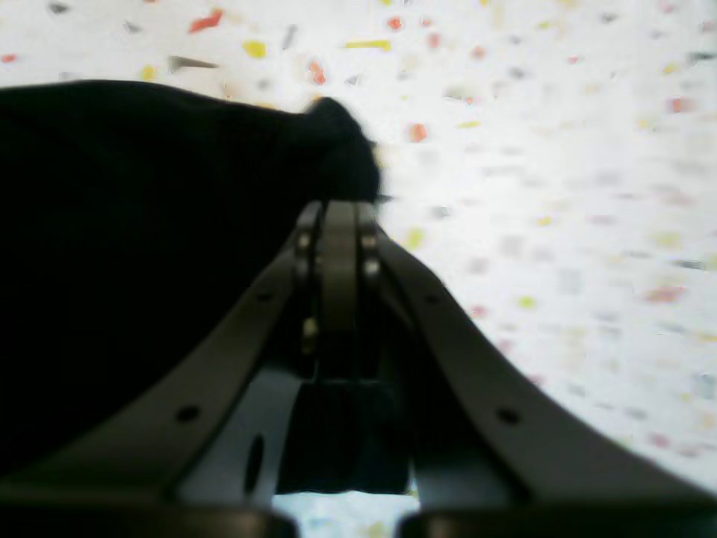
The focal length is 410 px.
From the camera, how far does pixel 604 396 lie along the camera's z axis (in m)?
0.237

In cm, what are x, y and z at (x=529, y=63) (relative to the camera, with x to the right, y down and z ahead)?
(9.9, -11.9, 24.0)

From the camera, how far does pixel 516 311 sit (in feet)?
0.765

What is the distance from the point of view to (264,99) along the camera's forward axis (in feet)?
0.706

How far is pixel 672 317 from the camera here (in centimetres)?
24.5

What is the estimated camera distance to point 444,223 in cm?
22.9

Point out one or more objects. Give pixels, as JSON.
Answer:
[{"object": "t-shirt", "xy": [54, 261]}]

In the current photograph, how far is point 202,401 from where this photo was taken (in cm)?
5.9

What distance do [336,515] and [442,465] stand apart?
171mm

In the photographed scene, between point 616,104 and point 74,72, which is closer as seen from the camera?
point 74,72

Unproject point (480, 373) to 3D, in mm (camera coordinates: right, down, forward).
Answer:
(19, 17, 66)

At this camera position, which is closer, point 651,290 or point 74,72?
point 74,72

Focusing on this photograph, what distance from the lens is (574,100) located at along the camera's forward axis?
244 millimetres

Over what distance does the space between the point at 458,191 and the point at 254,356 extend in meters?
0.187

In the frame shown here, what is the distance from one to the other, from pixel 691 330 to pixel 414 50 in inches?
9.05

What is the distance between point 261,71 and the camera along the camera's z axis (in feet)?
0.706

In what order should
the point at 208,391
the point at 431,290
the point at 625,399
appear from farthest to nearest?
the point at 625,399
the point at 431,290
the point at 208,391

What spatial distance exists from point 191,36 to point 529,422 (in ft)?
0.774
